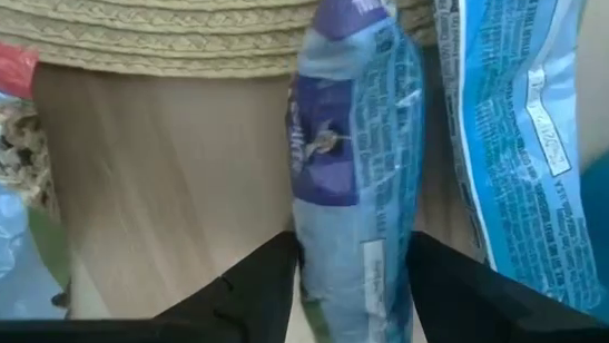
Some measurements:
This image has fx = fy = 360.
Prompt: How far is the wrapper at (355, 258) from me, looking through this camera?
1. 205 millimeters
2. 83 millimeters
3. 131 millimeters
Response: 2

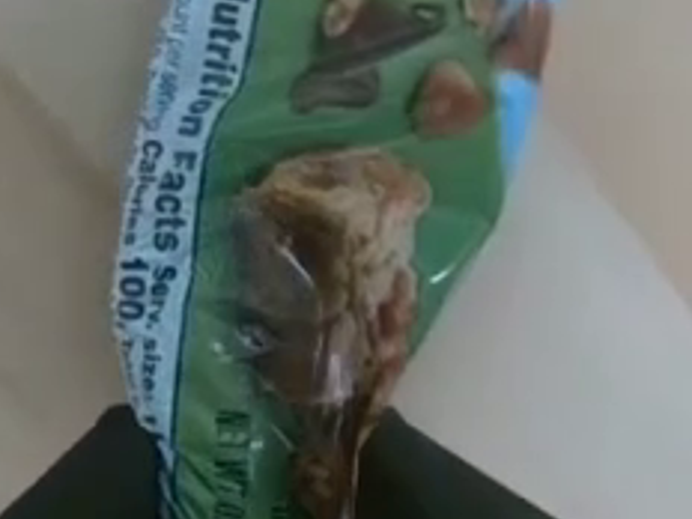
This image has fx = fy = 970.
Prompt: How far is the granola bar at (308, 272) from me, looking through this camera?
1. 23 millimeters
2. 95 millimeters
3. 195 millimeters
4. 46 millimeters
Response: 2

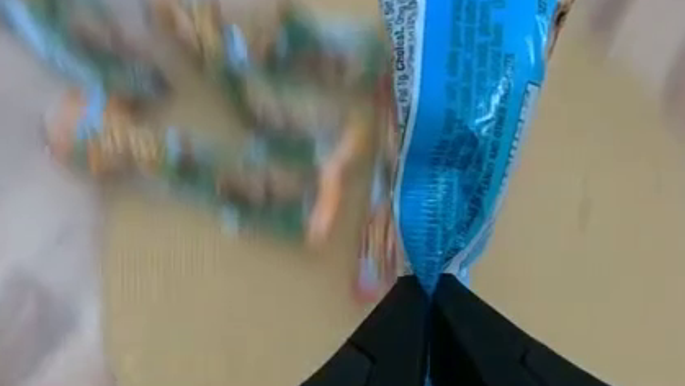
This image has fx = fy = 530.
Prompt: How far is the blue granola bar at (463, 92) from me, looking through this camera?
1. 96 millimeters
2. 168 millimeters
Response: 1

